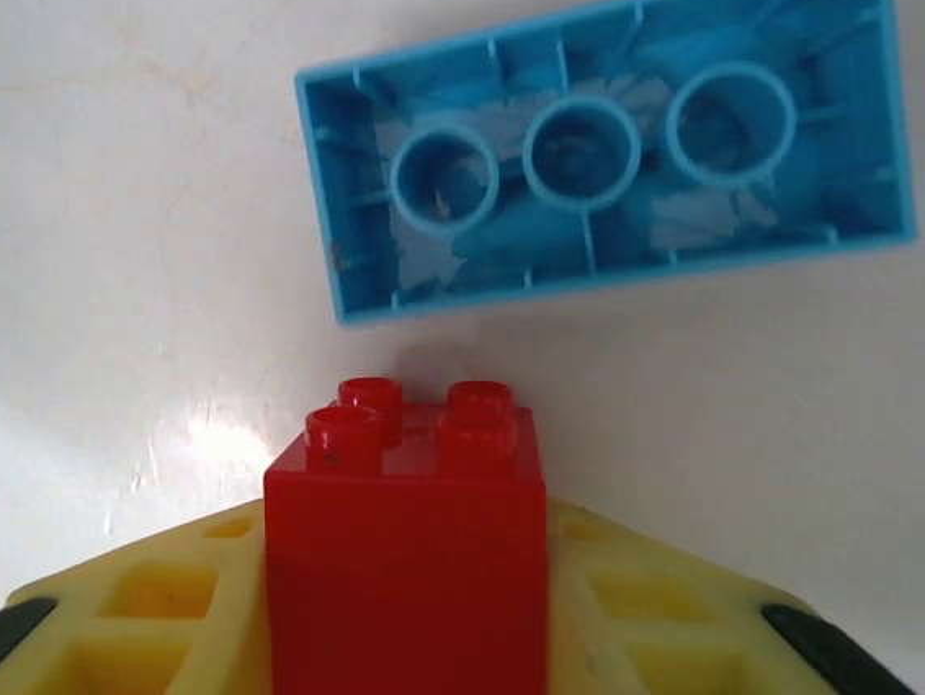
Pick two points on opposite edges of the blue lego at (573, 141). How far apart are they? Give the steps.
True span ≈ 6.3 cm
Edge pixels: (314, 185), (899, 87)
Span in the image = √((899 - 314)² + (185 - 87)²) = 593 px
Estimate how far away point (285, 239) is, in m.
0.105
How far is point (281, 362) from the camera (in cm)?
10.8
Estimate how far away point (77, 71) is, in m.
0.110
